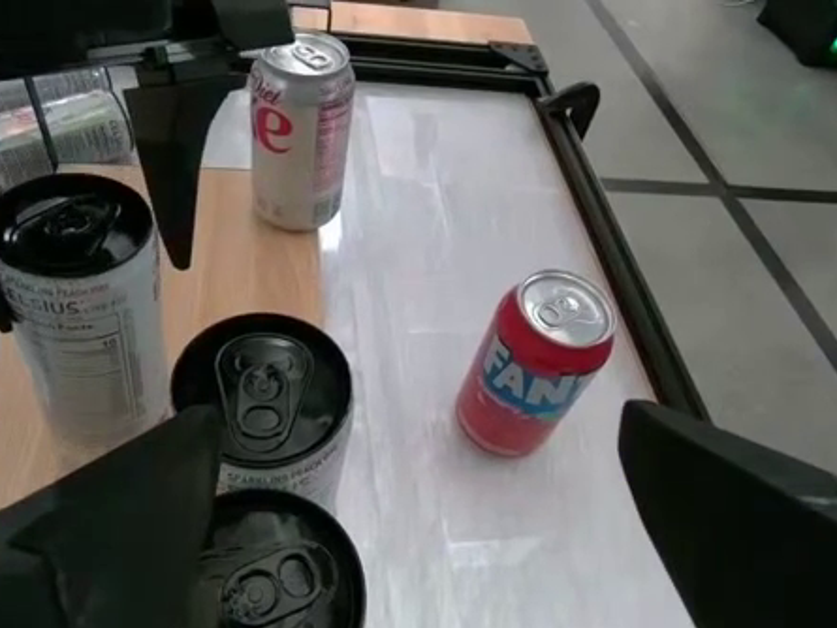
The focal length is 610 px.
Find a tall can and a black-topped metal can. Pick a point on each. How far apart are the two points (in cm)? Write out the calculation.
Tall can: at (548, 337), depth ≈ 31.4 cm
Black-topped metal can: at (72, 235), depth ≈ 20.8 cm
Gap in the image plane ≈ 19.8 cm
Depth gap = 31.4 - 20.8 = 10.6 cm
Straight-line distance = sqrt(gap in the image plane^2 + depth gap^2) = sqrt(19.8^2 + 10.6^2) = 22.5 cm
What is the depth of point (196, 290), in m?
0.40
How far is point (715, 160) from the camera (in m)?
2.30
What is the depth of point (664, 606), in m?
0.36
